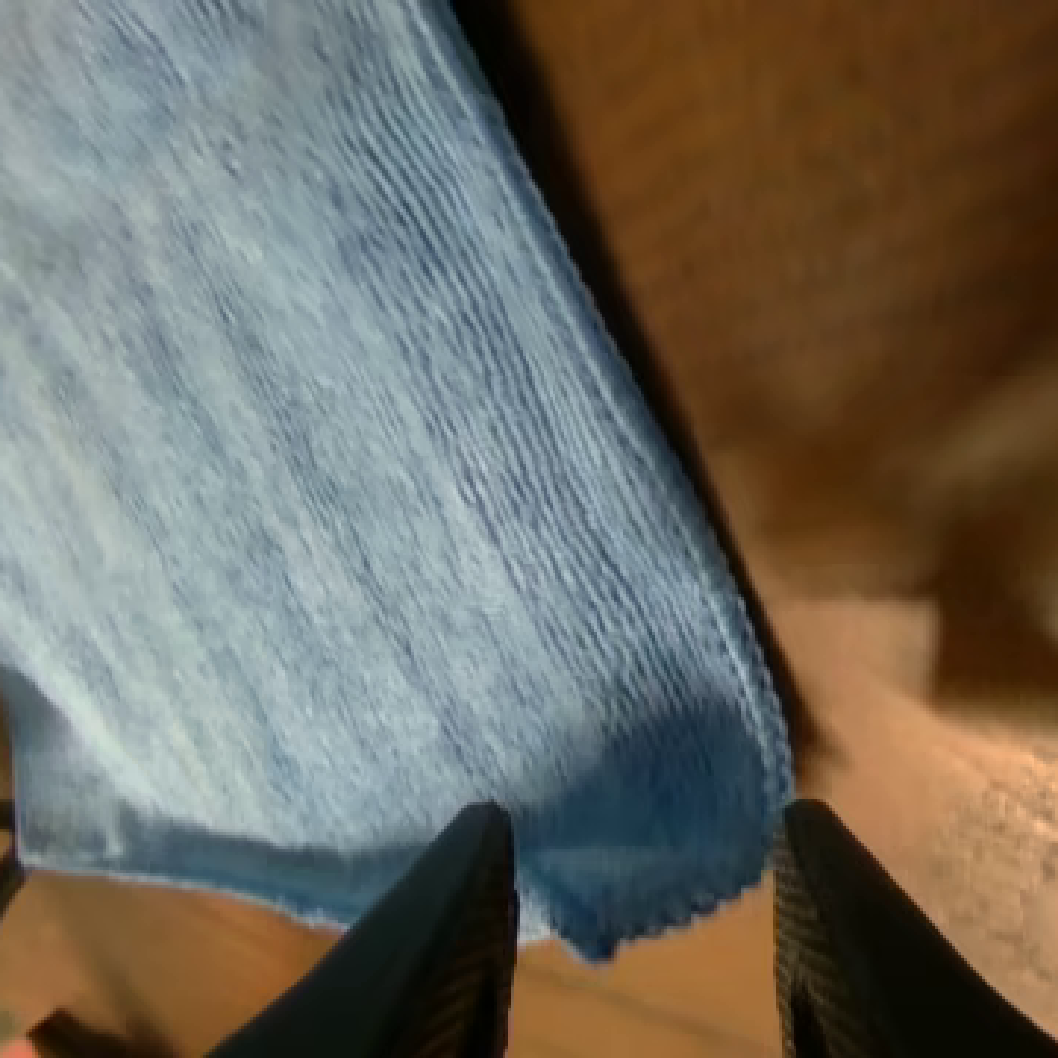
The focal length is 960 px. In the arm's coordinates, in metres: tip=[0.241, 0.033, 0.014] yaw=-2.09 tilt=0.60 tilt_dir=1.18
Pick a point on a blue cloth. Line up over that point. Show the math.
Blue cloth: at (151, 230)
Spot straight below the gripper: (762, 726)
Error right in the image ≈ -0.113 m
Error up in the image ≈ 0.045 m
Image right, in the arm's axes = (cos(yaw), sin(yaw)) = (cos(-2.09), sin(-2.09)) = (-0.496, -0.868)
Image up, in the arm's axes = (-sin(yaw), cos(yaw)) = (0.868, -0.496)
Move = error right × image right + error up × image up = -0.113 × (-0.496, -0.868) + 0.045 × (0.868, -0.496) = (0.095, 0.076) m
Target = tip + move = (0.241, 0.033) + (0.095, 0.076) = (0.336, 0.109) m
Distance to move = √(0.095² + 0.076²) = 0.122 m
Lined up already (within 0.02 m)? 0.122 ≥ 0.02, so no
